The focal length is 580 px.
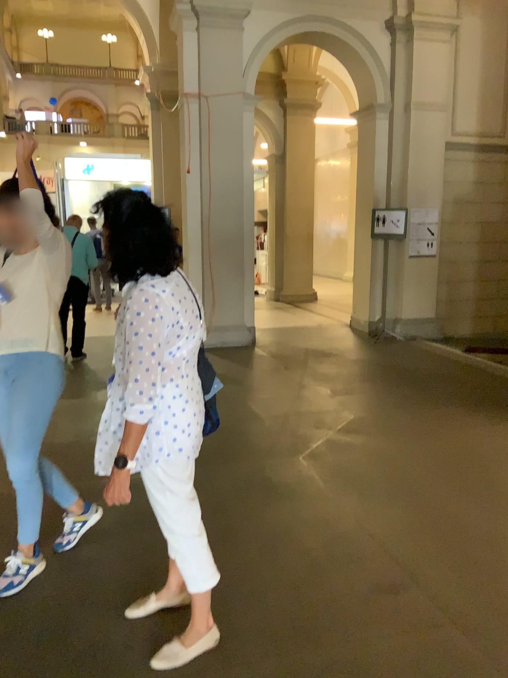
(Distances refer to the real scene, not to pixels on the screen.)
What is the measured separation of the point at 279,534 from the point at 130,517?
0.82 metres

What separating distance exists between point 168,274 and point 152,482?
2.27 feet

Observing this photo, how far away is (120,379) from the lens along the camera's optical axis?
179 centimetres

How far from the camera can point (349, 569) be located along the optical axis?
257cm

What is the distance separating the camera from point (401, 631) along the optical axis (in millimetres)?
2170

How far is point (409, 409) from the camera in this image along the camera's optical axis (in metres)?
4.82

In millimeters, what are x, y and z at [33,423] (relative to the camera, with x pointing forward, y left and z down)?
(2406, 917, 350)

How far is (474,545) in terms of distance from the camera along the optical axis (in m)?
2.77

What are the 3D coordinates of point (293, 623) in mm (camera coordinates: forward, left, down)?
(2217, -150, 1088)

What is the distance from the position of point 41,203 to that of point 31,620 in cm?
162

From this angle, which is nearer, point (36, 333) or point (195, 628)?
point (195, 628)

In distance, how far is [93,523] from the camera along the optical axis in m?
2.97

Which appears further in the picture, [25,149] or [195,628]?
[25,149]

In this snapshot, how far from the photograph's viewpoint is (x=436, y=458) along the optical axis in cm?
382

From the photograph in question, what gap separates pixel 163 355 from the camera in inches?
71.4

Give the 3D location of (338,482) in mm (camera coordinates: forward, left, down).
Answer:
(3466, -510, 861)

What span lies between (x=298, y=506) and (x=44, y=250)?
74.1 inches

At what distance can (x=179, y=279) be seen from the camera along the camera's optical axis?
6.21 feet

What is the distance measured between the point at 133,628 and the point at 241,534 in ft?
2.71

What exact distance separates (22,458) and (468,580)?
6.52 ft
